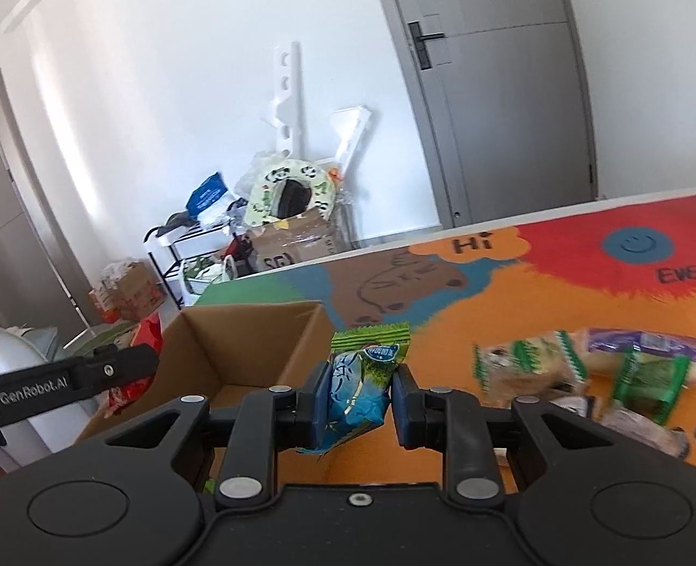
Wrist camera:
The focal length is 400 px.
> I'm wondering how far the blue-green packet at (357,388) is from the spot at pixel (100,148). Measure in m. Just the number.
2.64
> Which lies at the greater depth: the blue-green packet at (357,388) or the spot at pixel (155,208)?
spot at pixel (155,208)
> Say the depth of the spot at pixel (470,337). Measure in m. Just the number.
0.37
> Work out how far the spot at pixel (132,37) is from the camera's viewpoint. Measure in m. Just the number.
1.69
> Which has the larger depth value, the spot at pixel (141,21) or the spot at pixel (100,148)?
spot at pixel (100,148)
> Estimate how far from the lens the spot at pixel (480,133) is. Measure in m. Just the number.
1.75
